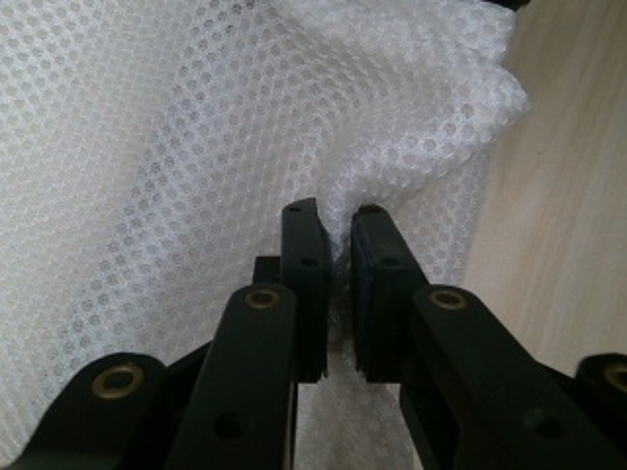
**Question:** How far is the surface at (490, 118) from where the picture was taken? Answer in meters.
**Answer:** 0.089 meters.

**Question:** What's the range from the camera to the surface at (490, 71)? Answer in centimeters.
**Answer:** 9.0 centimeters.

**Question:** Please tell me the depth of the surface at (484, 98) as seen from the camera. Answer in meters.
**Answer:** 0.089 meters.

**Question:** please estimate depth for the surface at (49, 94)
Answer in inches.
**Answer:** 5.5 inches.

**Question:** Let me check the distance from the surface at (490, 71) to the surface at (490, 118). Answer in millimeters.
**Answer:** 10 millimeters.

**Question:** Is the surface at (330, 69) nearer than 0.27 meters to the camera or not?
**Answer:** Yes.

